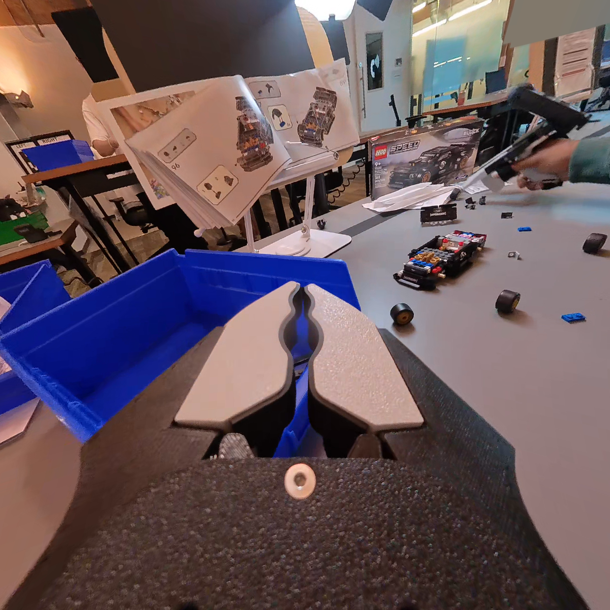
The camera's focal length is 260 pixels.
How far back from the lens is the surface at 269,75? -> The depth is 387 mm.
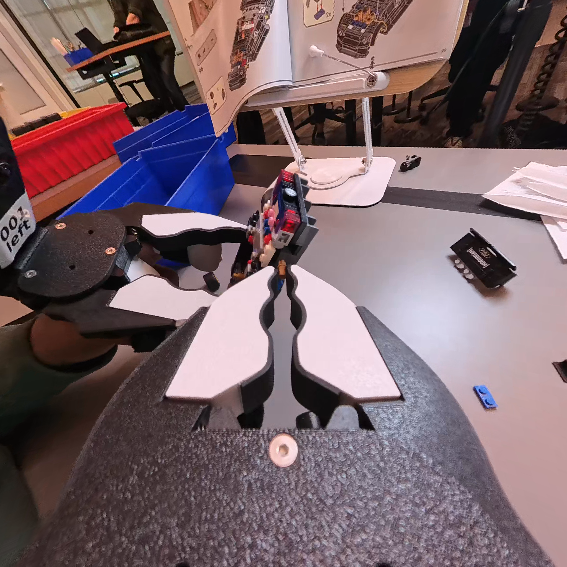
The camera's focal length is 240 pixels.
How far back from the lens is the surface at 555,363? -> The depth is 192 mm.
